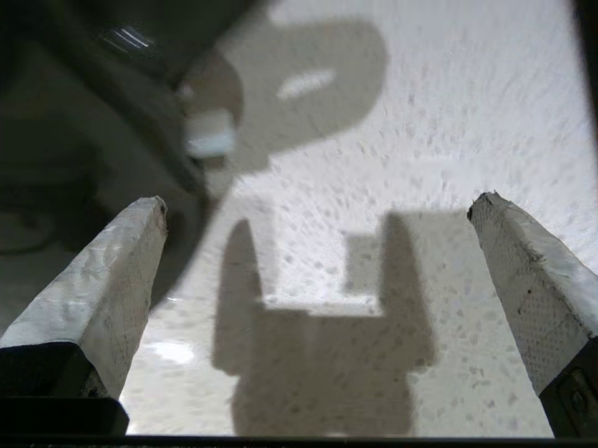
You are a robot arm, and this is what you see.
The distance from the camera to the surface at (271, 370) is 16 centimetres.
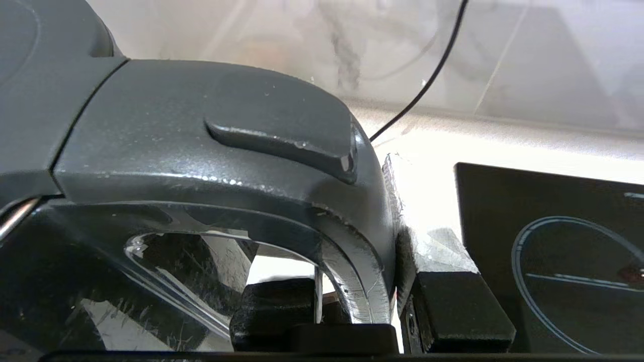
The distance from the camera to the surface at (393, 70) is 48 centimetres.
